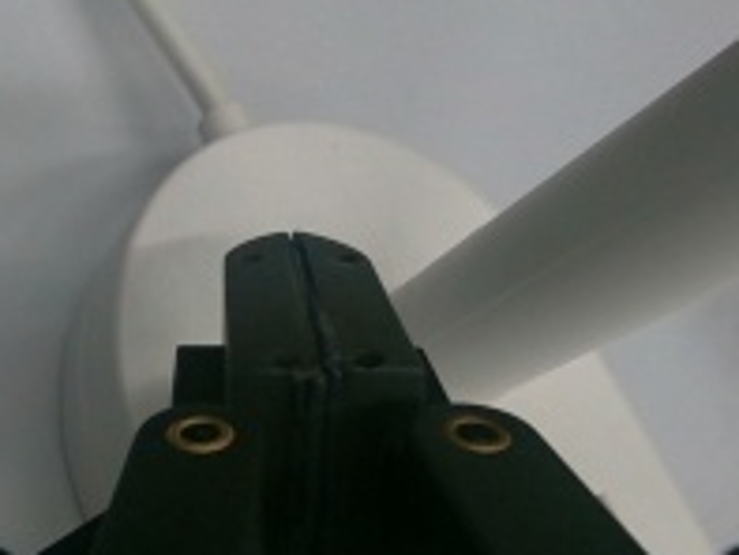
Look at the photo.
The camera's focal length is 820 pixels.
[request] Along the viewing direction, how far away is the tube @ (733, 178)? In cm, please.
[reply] 8.8 cm.
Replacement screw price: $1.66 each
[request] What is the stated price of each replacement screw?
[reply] $1.66
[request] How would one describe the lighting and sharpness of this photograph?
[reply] The photograph is dimly lit and somewhat blurry.
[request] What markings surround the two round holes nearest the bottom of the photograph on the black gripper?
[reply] Brass-coloured rings
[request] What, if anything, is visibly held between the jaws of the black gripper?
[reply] Nothing is visibly held between the jaws of the gripper.
